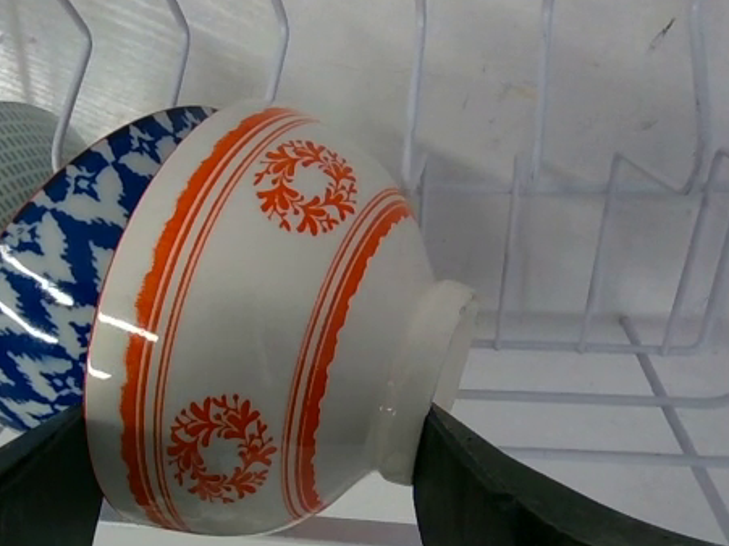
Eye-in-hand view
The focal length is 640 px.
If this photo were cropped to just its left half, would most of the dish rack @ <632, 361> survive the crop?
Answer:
No.
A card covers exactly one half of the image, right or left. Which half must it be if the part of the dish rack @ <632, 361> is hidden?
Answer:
Right.
